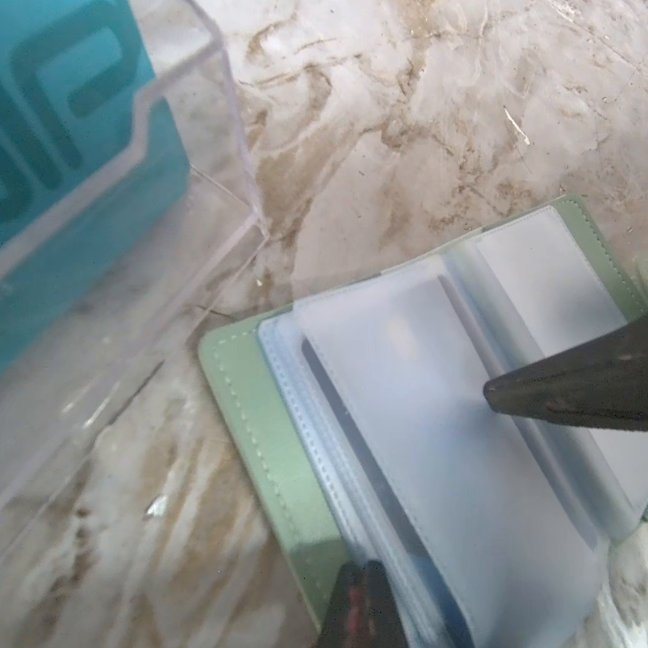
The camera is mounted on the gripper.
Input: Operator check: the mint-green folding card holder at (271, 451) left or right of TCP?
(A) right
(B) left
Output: B
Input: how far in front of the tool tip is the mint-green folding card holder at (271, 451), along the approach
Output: 17 mm
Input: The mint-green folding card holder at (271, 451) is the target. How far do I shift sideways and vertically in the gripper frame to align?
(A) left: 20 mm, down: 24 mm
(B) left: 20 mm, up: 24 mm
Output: B
